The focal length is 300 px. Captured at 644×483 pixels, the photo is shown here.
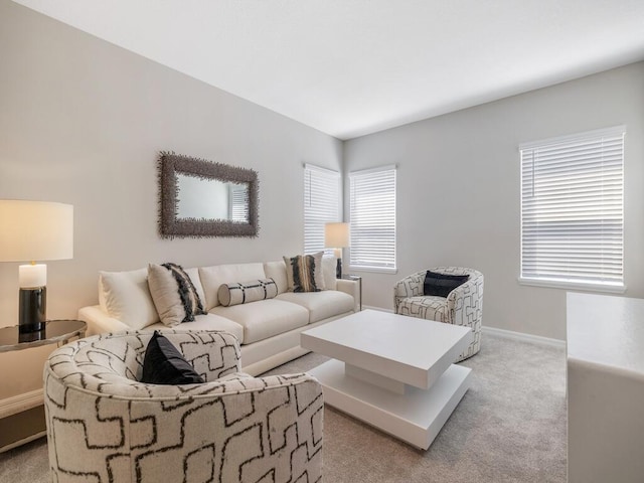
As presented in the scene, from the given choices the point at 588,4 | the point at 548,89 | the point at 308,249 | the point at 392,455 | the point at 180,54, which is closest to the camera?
the point at 392,455

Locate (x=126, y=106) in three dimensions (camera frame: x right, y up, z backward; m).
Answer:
(-1.68, 1.16, -2.61)

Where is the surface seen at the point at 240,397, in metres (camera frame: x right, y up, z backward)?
(-0.23, -0.45, -0.86)

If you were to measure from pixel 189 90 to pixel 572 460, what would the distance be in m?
3.67

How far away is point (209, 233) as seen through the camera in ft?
10.5

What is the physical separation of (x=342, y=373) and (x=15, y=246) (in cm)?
214

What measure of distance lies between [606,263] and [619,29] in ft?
6.63

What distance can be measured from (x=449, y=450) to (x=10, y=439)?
95.0 inches

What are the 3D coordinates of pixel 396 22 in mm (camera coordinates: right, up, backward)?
(559, 1631, -2258)

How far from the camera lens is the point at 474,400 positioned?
83.6 inches

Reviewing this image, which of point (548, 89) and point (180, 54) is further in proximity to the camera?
point (548, 89)

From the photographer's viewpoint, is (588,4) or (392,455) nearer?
(392,455)

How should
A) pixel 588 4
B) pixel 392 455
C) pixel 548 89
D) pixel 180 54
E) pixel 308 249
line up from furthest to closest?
pixel 308 249 → pixel 548 89 → pixel 180 54 → pixel 588 4 → pixel 392 455

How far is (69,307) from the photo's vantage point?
233 cm

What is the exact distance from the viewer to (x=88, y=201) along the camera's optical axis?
94.6 inches

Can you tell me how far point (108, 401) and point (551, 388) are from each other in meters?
2.83

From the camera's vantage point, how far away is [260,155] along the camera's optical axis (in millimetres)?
3717

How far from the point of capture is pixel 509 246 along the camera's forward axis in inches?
137

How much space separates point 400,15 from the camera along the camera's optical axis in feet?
7.18

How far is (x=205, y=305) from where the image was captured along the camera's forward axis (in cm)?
279

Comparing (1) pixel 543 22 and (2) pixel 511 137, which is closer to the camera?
(1) pixel 543 22

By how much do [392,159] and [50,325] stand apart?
163 inches

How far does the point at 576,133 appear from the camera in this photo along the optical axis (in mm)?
3086
